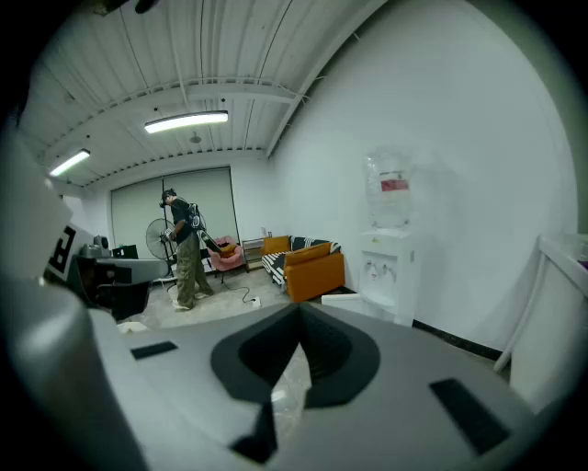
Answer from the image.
Prompt: Tell me how far into the scene the surface at column 366, row 219 sits, measured from the camera. I need it in feet.
Response: 3.8 feet

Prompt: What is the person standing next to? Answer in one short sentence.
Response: The person is standing next to a large fan.

Prompt: Which one's further back, the dispenser located at column 390, row 266 or the surface at column 328, row 201?
Response: the surface at column 328, row 201

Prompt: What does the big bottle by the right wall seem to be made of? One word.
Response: Plastic

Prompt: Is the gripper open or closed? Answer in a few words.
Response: It looks closed, or nearly so.

